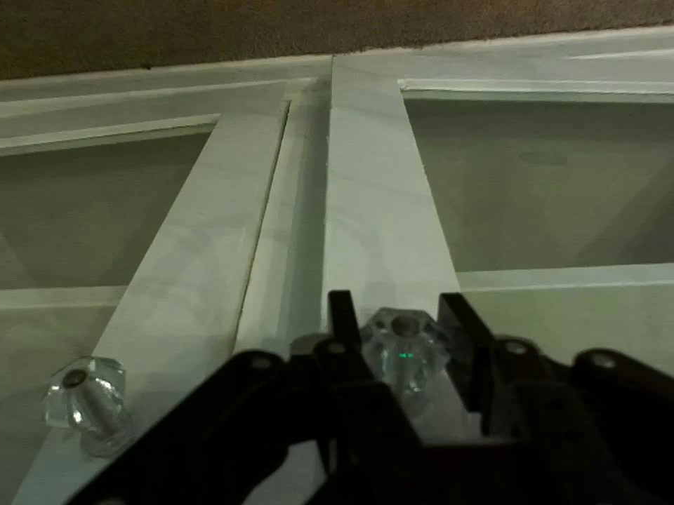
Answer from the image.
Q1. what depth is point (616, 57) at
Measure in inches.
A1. The range from the camera to point (616, 57) is 22.2 in.

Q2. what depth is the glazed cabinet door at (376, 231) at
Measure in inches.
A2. The range from the camera to the glazed cabinet door at (376, 231) is 10.2 in.

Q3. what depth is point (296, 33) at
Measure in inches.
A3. The range from the camera to point (296, 33) is 23.7 in.

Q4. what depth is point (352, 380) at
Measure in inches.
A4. The range from the camera to point (352, 380) is 4.3 in.

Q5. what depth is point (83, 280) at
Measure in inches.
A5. The range from the camera to point (83, 280) is 26.8 in.

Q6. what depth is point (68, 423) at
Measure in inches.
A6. The range from the camera to point (68, 423) is 6.8 in.

